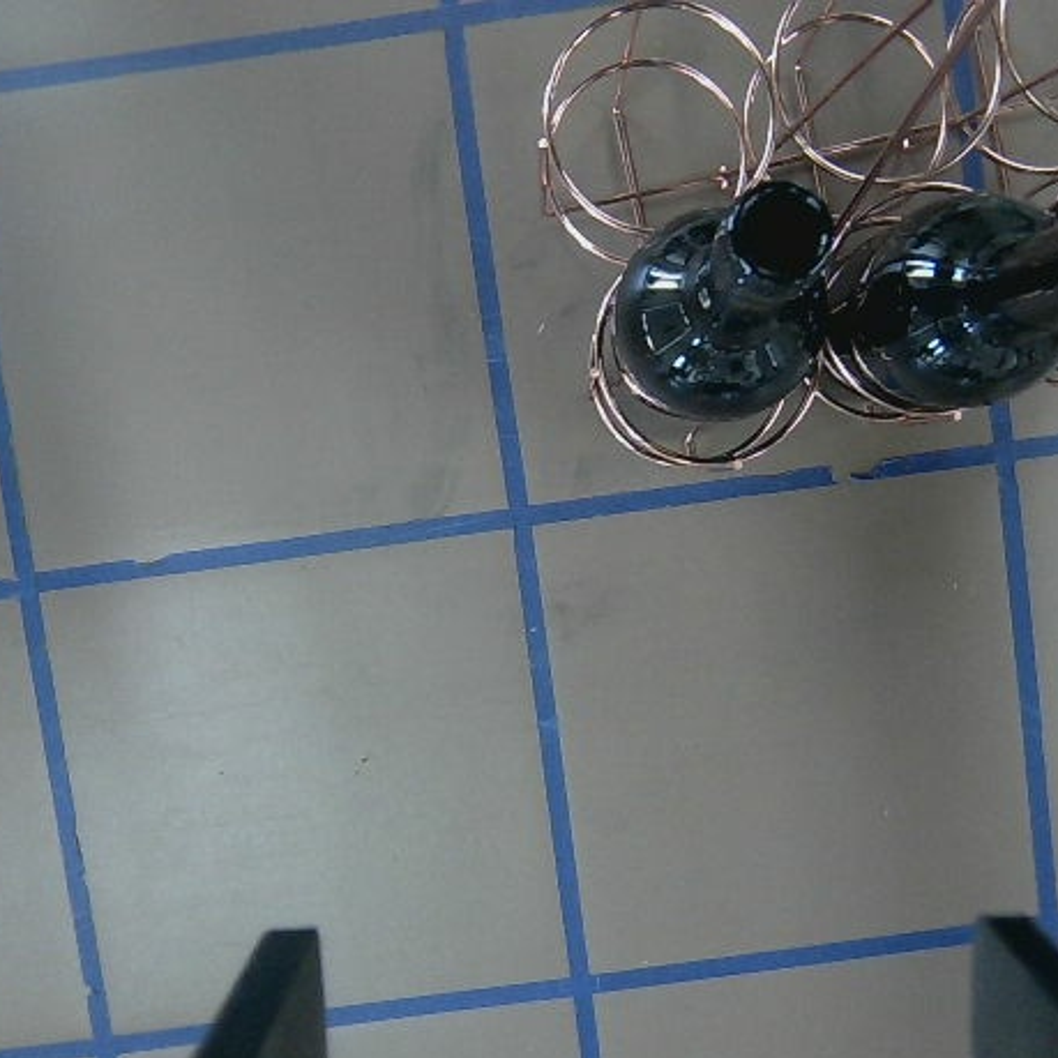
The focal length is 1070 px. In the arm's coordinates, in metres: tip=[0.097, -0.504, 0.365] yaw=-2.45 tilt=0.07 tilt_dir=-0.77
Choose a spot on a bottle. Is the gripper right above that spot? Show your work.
Bottle: at (973, 300)
Going straight down, the gripper lands at: (594, 655)
Gap right in the image ≈ 0.117 m
Gap up in the image ≈ 0.132 m
Image right, in the arm's axes = (cos(yaw), sin(yaw)) = (cos(-2.45), sin(-2.45)) = (-0.770, -0.638)
Image up, in the arm's axes = (-sin(yaw), cos(yaw)) = (0.638, -0.770)
Move = gap right × image right + gap up × image up = 0.117 × (-0.770, -0.638) + 0.132 × (0.638, -0.770) = (-0.006, -0.176) m
Target = tip + move = (0.097, -0.504) + (-0.006, -0.176) = (0.091, -0.680) m
Distance to move = √((-0.006)² + (-0.176)²) = 0.176 m
Lined up (within 0.02 m)? 0.176 ≥ 0.02, so no
